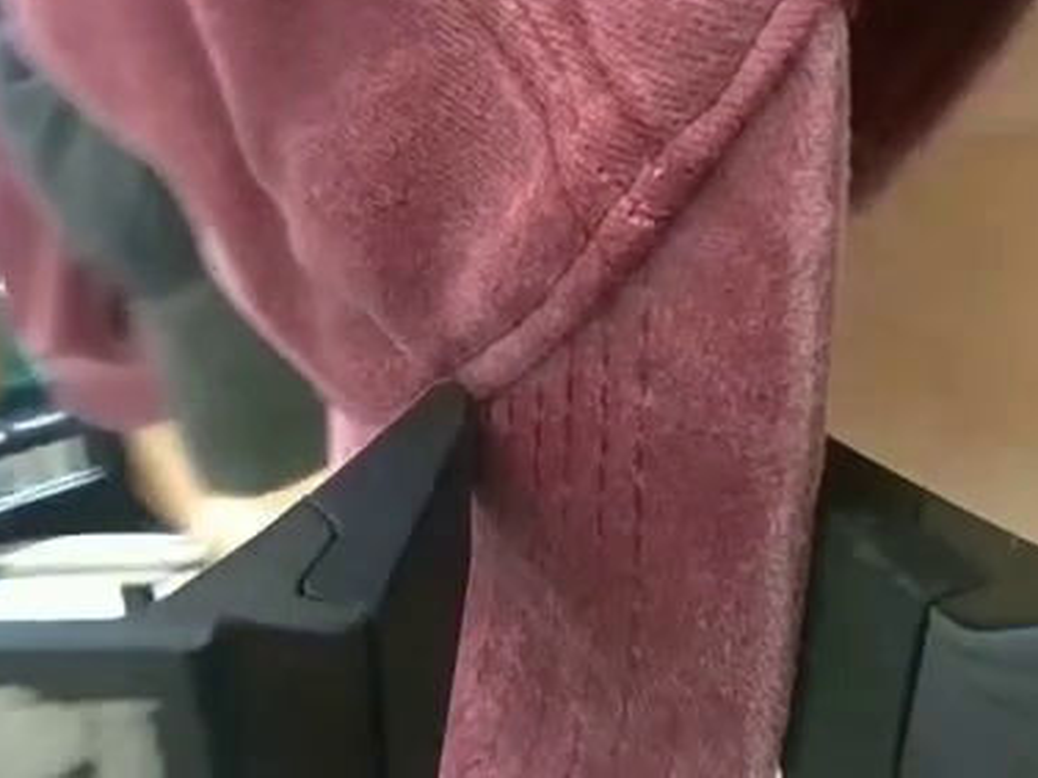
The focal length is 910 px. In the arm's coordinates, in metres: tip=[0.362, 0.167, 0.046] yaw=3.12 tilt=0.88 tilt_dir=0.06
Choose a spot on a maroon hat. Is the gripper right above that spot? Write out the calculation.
Maroon hat: pixel (647, 420)
Where the gripper would land: (604, 433)
Error right in the picture ≈ 0.016 m
Error up in the picture ≈ 0.014 m
Picture right, in the arm's axes = (cos(yaw), sin(yaw)) = (cos(3.12), sin(3.12)) = (-1.000, 0.022)
Picture up, in the arm's axes = (-sin(yaw), cos(yaw)) = (-0.022, -1.000)
Move = error right · picture right + error up · picture up = 0.016 · (-1.000, 0.022) + 0.014 · (-0.022, -1.000) = (-0.016, -0.014) m
Goal = tip + move = (0.362, 0.167) + (-0.016, -0.014) = (0.346, 0.153) m
Distance to move = √((-0.016)² + (-0.014)²) = 0.021 m
Lined up (within 0.02 m)? 0.021 ≥ 0.02, so no
